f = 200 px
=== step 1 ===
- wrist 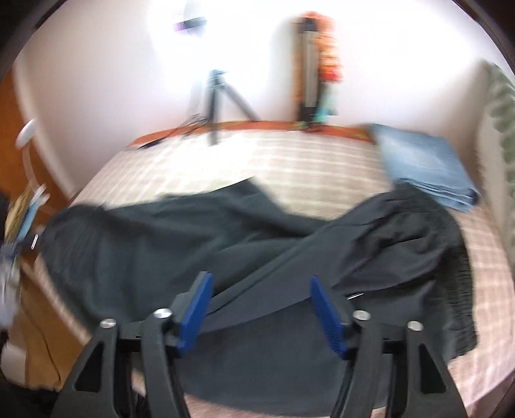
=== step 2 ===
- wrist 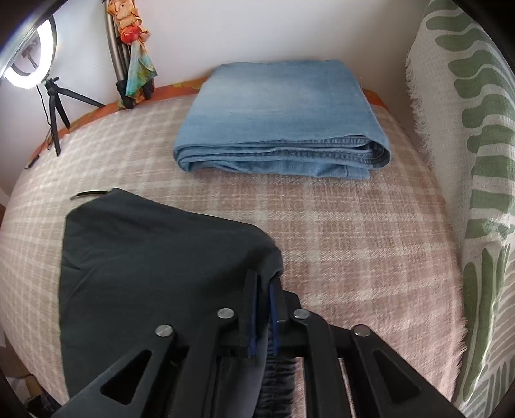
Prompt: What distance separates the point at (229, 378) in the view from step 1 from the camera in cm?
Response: About 14.2cm.

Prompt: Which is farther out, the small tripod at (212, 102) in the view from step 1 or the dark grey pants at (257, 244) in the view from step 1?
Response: The small tripod is the more distant one.

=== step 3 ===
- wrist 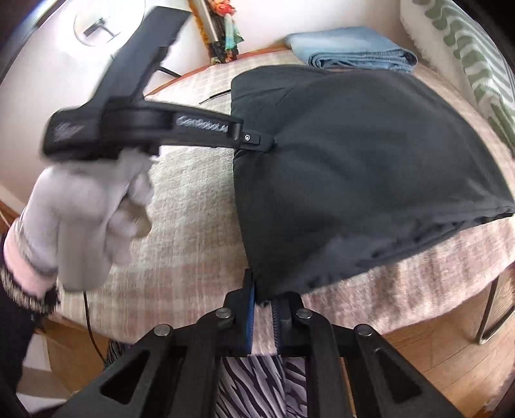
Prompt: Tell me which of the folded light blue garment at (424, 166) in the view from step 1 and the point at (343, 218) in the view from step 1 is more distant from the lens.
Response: The folded light blue garment at (424, 166) in the view from step 1 is farther.

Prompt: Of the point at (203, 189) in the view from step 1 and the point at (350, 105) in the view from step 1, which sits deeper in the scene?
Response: The point at (350, 105) in the view from step 1 lies farther out.

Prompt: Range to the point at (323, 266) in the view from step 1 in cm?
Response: The camera is 19.6cm from the point at (323, 266) in the view from step 1.

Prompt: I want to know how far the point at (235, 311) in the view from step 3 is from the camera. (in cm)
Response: The camera is 8.5cm from the point at (235, 311) in the view from step 3.

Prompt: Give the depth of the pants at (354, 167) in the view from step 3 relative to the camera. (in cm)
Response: 12.3cm or so.

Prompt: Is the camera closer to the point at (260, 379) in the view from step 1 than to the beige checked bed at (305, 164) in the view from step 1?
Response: yes

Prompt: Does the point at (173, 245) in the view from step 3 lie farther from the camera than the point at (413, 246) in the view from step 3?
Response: yes

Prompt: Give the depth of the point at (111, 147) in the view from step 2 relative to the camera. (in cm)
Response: 24.2cm from the camera.

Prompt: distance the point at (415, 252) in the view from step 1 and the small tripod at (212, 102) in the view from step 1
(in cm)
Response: About 49.2cm.

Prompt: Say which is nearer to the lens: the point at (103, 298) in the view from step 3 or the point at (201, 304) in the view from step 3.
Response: The point at (201, 304) in the view from step 3 is nearer.

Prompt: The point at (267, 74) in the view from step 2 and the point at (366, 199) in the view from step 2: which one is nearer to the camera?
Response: The point at (366, 199) in the view from step 2, by the look of it.

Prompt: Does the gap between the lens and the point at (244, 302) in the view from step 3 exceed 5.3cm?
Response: yes

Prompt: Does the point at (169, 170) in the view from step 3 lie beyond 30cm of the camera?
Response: no

